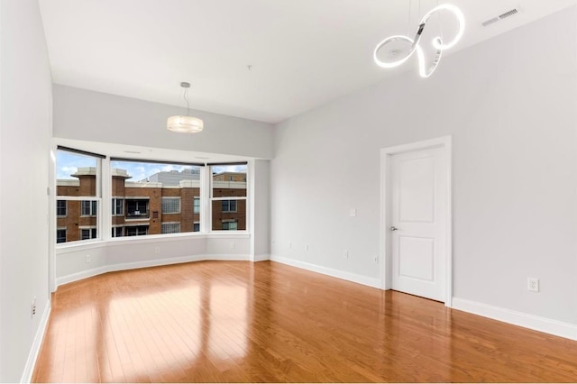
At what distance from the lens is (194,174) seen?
7.00 m

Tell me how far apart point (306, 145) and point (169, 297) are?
3.59 metres

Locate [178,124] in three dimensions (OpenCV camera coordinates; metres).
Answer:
(-1.51, -0.92, 4.12)

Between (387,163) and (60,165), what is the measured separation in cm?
530

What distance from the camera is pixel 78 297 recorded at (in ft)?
13.5

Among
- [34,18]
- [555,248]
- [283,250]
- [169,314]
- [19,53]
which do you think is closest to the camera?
[19,53]

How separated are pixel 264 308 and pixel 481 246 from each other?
265 cm

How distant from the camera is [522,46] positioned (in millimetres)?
3188

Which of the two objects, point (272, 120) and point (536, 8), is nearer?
point (536, 8)

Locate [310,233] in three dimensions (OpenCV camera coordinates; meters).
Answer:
(0.43, 0.81, 5.84)

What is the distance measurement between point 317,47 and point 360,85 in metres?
1.41

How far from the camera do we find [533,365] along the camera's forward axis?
239 cm

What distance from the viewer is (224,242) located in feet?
22.4

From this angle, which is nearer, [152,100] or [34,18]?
[34,18]

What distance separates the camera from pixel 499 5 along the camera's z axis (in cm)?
285

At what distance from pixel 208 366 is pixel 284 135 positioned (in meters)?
4.94

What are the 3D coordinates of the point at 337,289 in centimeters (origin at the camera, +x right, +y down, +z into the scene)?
(73, 145, 448)

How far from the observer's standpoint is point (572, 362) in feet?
7.97

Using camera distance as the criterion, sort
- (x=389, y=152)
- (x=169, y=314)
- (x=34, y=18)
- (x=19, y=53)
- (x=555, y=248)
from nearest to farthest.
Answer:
(x=19, y=53), (x=34, y=18), (x=555, y=248), (x=169, y=314), (x=389, y=152)

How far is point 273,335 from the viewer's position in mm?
2910

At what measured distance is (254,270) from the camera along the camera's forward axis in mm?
5742

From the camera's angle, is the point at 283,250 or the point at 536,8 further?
the point at 283,250

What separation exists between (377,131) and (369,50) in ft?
4.39
